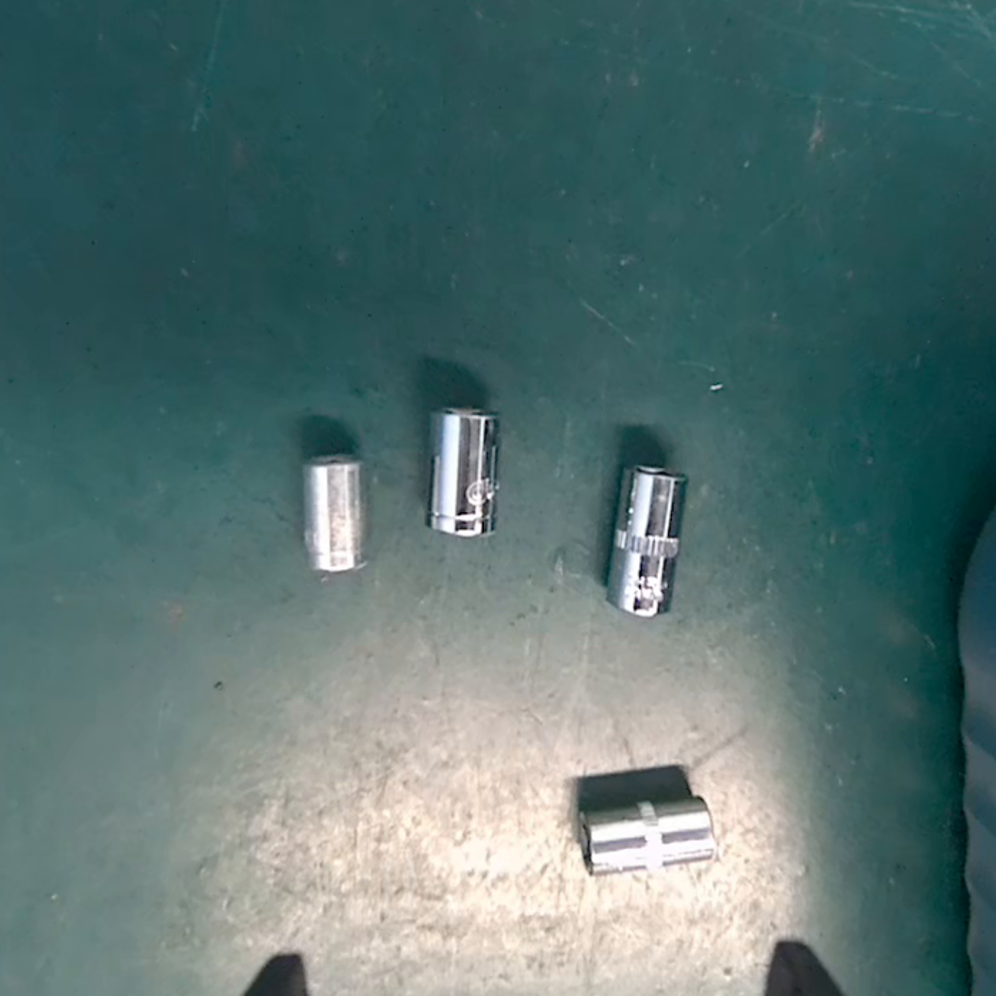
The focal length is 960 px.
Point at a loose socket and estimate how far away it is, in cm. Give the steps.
Location: (647, 822)
Edge pixels: (585, 847), (712, 824)
Apparent size = √((712 − 585)² + (847 − 824)²) = 129 px
True size ≈ 2.5 cm
Depth = focal length × true size ÷ apparent size = 960 × 2.5 ÷ 129 = 18.6 cm
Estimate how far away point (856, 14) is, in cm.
18.6
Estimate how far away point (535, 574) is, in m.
0.187
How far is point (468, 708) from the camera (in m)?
0.188
